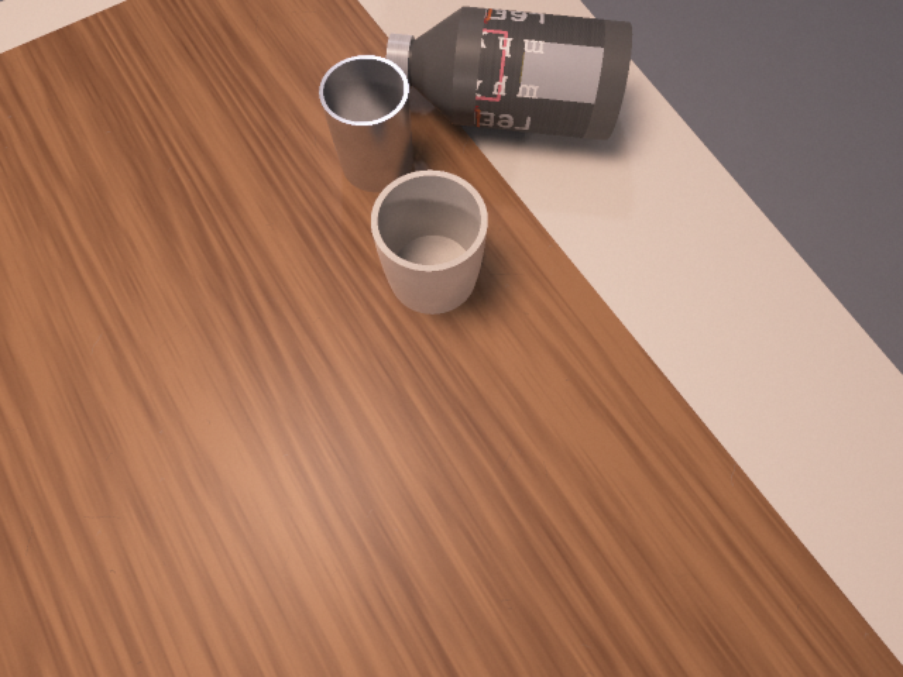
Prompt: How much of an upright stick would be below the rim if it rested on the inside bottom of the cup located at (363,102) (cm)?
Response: 5.9 cm

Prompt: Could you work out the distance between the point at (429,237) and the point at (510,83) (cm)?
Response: 9.6 cm

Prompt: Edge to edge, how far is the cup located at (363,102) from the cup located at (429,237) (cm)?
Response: 3.4 cm

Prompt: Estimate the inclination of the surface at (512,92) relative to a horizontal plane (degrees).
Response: 64°

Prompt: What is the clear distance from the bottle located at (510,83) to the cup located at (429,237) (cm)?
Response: 6.4 cm

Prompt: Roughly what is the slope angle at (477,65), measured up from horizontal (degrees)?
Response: 42°

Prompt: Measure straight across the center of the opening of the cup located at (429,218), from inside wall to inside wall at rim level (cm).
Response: 5.1 cm

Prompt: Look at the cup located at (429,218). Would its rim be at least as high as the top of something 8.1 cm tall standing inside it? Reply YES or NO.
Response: NO

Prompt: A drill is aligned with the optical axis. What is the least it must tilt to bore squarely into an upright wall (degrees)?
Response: 70°

